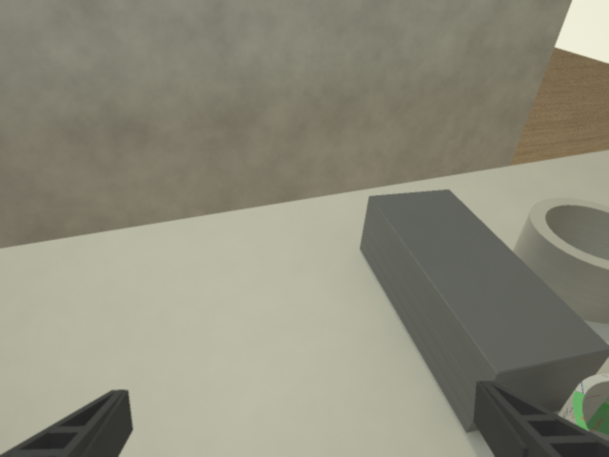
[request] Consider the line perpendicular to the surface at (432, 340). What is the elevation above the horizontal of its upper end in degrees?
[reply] 0 degrees
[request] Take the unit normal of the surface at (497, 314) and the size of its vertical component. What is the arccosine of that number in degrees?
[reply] 0 degrees
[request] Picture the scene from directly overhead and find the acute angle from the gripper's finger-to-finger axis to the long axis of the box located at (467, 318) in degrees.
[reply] 76 degrees
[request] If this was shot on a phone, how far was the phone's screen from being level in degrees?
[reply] 55 degrees
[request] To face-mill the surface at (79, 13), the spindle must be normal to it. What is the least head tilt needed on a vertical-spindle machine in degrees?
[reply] 90 degrees
